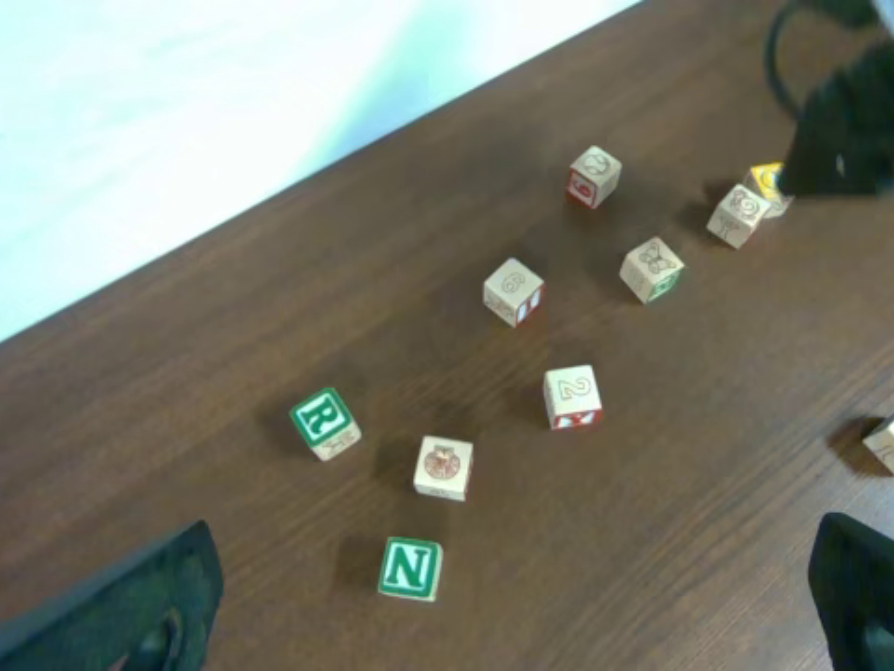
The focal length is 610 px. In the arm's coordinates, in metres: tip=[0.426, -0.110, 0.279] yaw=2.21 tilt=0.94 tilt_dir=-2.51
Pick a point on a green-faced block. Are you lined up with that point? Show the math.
Green-faced block: pixel (412, 561)
Going straight down, the gripper lands at: (506, 626)
Error right in the image ≈ -0.053 m
Error up in the image ≈ 0.031 m
Image right, in the arm's axes = (cos(yaw), sin(yaw)) = (cos(2.21), sin(2.21)) = (-0.597, 0.803)
Image up, in the arm's axes = (-sin(yaw), cos(yaw)) = (-0.803, -0.597)
Move = error right × image right + error up × image up = -0.053 × (-0.597, 0.803) + 0.031 × (-0.803, -0.597) = (0.007, -0.061) m
Goal = tip + move = (0.426, -0.110) + (0.007, -0.061) = (0.433, -0.171) m
Length of the move = √(0.007² + (-0.061)²) = 0.061 m
Lined up (within 0.02 m)? 0.061 ≥ 0.02, so no
